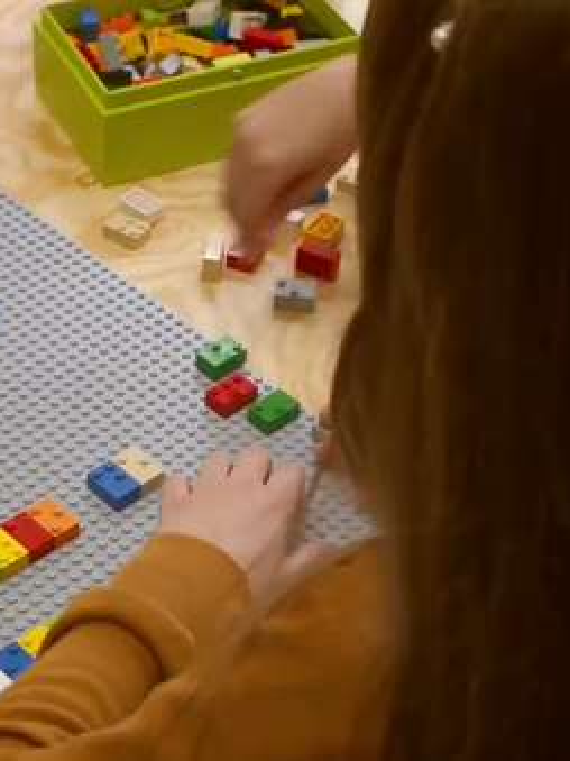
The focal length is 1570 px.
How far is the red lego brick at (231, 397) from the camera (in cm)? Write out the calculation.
Endpoints: (208, 408), (253, 382)
Real span ≈ 3.4 cm
Span in the image = √((253 − 208)² + (408 − 382)²) = 52 px
Depth = focal length × real span / span in the image = 1570 × 3.4 / 52 = 102.7 cm
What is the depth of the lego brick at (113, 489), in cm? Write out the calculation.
Endpoints: (93, 468), (133, 503)
Real span ≈ 3.2 cm
Span in the image = √((133 − 93)² + (503 − 468)²) = 53 px
Depth = focal length × real span / span in the image = 1570 × 3.2 / 53 = 94.8 cm
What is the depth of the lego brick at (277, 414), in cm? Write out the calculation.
Endpoints: (252, 424), (295, 398)
Real span ≈ 3.3 cm
Span in the image = √((295 − 252)² + (424 − 398)²) = 50 px
Depth = focal length × real span / span in the image = 1570 × 3.3 / 50 = 103.6 cm
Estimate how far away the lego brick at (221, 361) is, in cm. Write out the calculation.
Endpoints: (198, 370), (243, 346)
Real span ≈ 3.4 cm
Span in the image = √((243 − 198)² + (370 − 346)²) = 51 px
Depth = focal length × real span / span in the image = 1570 × 3.4 / 51 = 104.7 cm
